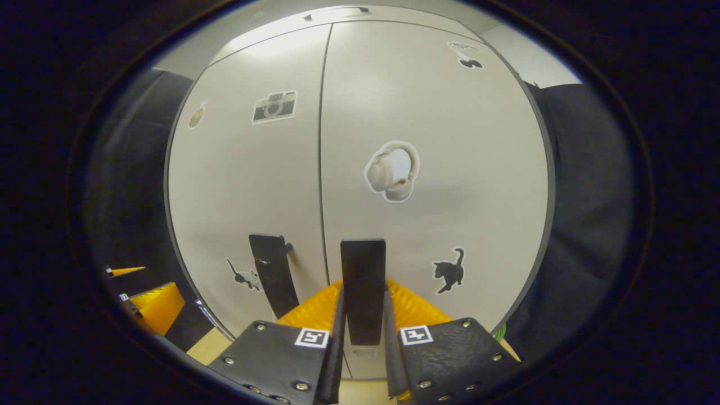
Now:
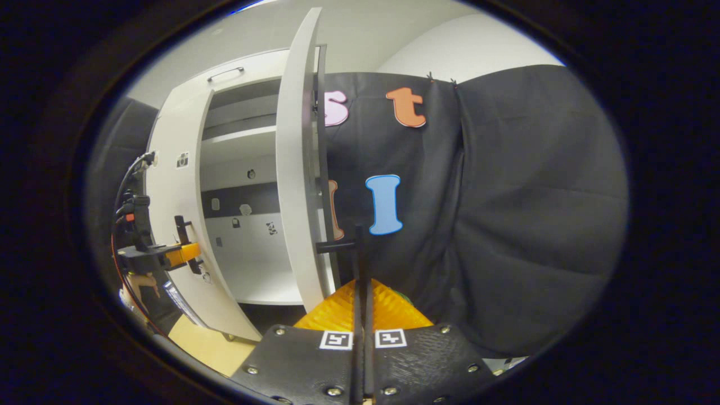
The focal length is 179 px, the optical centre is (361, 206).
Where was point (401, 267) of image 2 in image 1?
hidden
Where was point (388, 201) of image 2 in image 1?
hidden
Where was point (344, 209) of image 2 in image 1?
hidden
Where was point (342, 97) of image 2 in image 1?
hidden
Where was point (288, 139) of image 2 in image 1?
moved
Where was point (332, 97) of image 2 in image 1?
hidden
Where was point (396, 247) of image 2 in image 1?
hidden
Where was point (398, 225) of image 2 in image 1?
hidden
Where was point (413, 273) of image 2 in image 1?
hidden
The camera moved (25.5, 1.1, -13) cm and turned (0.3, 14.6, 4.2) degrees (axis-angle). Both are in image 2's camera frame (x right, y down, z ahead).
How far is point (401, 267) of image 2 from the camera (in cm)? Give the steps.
In image 1: hidden, so can't triangulate
Depth by eye: about 88.1 cm
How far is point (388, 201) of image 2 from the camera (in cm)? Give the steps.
In image 1: hidden, so can't triangulate
Depth by eye: about 80.6 cm
